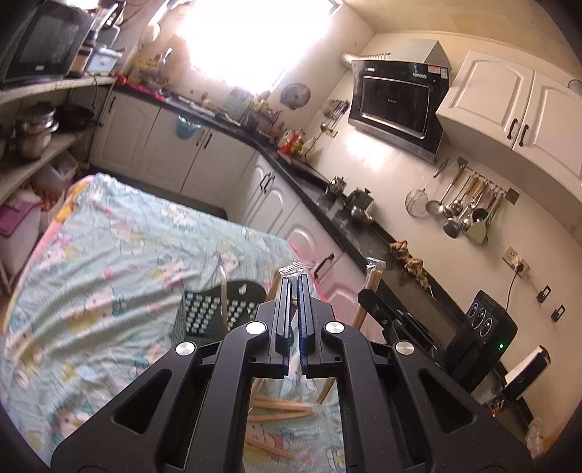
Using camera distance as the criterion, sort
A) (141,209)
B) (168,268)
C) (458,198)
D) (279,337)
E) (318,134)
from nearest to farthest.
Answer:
(279,337) → (168,268) → (141,209) → (458,198) → (318,134)

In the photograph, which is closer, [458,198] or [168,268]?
[168,268]

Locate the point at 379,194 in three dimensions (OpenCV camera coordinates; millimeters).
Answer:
(585, -248, 1384)

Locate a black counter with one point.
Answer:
(346, 226)

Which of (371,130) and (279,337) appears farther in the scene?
(371,130)

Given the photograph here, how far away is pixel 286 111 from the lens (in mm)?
2058

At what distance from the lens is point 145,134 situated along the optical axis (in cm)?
123.9

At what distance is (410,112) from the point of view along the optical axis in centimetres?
109.9

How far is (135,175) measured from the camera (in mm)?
1384

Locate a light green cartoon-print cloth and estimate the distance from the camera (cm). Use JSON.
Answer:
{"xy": [109, 262], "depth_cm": 33.8}

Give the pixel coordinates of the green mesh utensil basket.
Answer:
[207, 313]

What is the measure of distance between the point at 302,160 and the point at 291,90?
78.3 centimetres

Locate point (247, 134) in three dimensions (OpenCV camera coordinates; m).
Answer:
(-0.353, -0.805, 1.714)

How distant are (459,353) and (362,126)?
1.740 m

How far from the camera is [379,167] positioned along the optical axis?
142.8cm

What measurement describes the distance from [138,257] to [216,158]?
4.453ft

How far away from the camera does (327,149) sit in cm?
190.9

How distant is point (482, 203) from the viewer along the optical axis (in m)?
0.830

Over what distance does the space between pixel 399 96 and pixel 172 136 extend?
5.151 ft

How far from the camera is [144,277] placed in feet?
1.237
